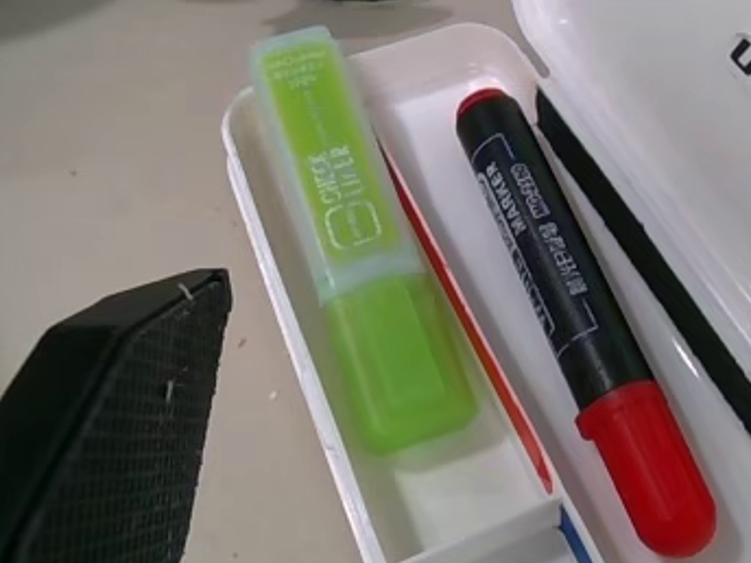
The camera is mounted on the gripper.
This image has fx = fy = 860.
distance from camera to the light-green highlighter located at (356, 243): 20 cm
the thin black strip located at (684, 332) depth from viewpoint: 20 cm
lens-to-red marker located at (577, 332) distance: 19 cm
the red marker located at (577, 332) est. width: 2 cm
